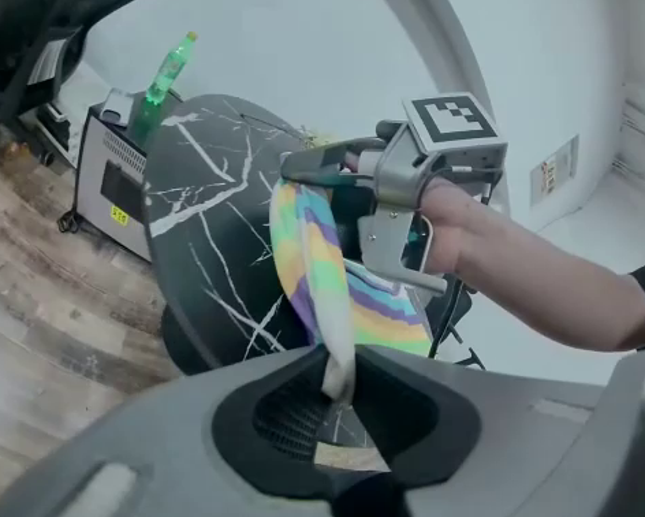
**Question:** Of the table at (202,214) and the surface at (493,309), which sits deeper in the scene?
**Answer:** The surface at (493,309).

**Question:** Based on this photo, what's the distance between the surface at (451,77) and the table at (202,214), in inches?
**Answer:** Around 47.2 inches.

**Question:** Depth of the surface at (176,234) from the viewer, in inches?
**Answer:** Around 5.6 inches.

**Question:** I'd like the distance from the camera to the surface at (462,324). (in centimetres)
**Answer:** Around 159.9 centimetres.

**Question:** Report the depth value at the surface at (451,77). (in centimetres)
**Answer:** Around 66.6 centimetres.

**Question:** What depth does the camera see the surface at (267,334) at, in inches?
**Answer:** Around 6.5 inches.

